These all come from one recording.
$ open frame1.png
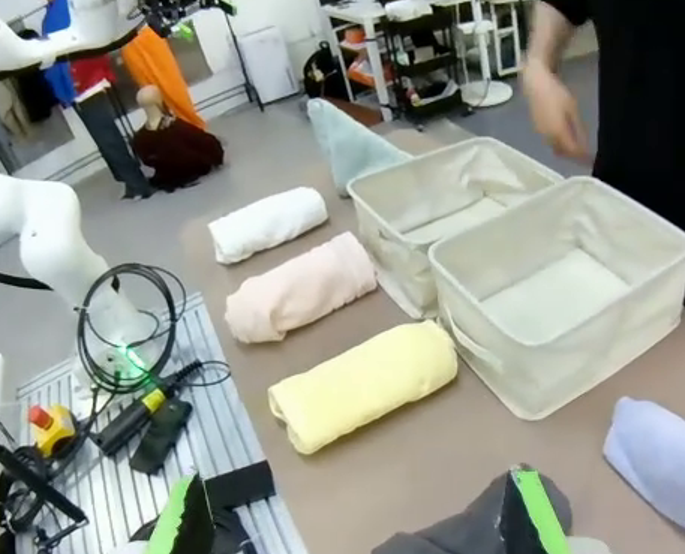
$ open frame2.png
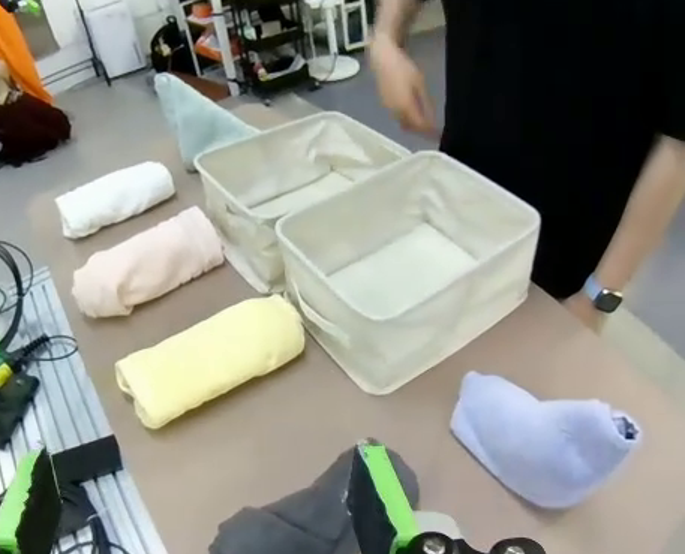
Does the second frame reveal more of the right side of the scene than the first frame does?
yes
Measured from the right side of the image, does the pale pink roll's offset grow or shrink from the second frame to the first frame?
shrink
